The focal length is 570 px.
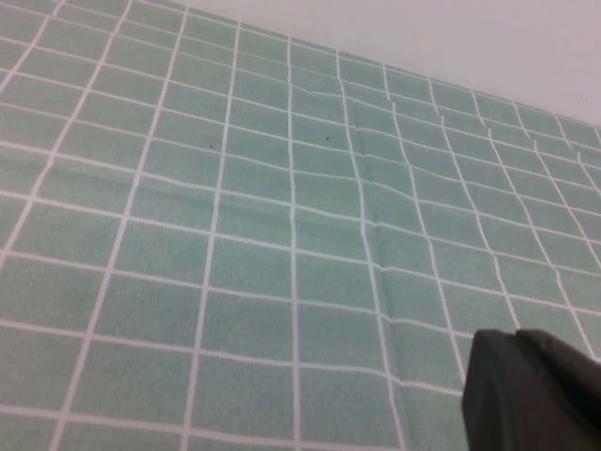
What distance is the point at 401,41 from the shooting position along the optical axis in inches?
24.15

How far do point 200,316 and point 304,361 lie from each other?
2.49 inches

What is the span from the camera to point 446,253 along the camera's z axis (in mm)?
422

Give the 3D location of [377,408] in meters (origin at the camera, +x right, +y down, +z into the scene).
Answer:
(0.044, 0.094, 0.305)

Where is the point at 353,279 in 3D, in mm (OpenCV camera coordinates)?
(39, 31, 373)

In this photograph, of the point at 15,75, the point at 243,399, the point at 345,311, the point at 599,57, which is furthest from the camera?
the point at 599,57

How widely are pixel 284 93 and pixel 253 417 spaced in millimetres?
334

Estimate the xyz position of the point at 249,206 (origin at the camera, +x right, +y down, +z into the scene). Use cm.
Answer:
(-3.2, -1.9, 40.0)

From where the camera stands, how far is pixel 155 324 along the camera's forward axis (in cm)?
30.6

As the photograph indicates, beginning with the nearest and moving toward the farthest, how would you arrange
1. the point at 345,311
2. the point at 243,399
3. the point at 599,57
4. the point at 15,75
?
the point at 243,399 < the point at 345,311 < the point at 15,75 < the point at 599,57

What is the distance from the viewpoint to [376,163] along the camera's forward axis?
48.7 cm

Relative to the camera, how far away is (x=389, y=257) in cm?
40.0

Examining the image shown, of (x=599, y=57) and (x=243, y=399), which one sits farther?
(x=599, y=57)

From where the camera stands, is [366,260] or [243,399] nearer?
[243,399]

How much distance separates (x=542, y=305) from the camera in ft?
1.331

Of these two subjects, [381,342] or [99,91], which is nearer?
[381,342]

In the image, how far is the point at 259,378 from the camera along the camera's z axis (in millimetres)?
299

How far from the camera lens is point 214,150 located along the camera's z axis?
437 millimetres

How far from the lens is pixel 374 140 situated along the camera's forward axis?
20.31 inches

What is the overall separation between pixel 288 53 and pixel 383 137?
14.7 cm

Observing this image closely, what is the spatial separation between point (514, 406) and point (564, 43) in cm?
62.1

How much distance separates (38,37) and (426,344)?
0.393 metres

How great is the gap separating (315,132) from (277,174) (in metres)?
0.080
